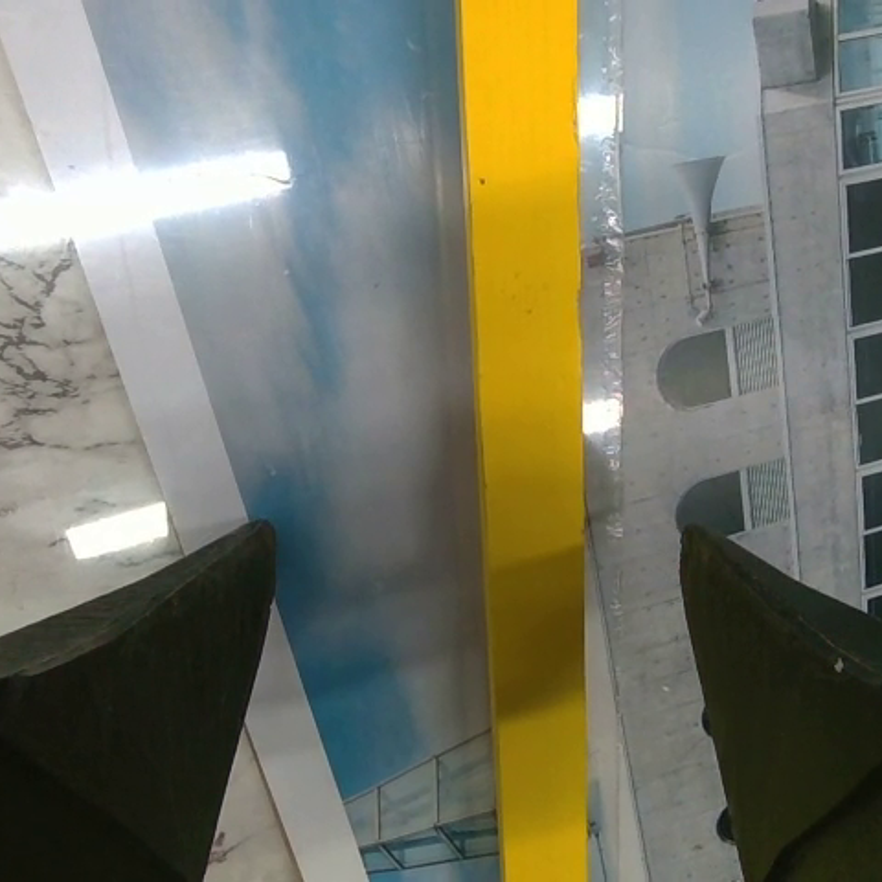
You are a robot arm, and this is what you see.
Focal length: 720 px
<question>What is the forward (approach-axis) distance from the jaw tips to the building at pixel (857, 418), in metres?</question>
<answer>I'd say 0.041 metres.</answer>
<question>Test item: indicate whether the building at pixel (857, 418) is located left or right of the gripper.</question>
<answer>Easy: right.</answer>
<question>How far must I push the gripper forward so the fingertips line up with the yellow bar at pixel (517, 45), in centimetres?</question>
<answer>Close to 5.2 centimetres.</answer>
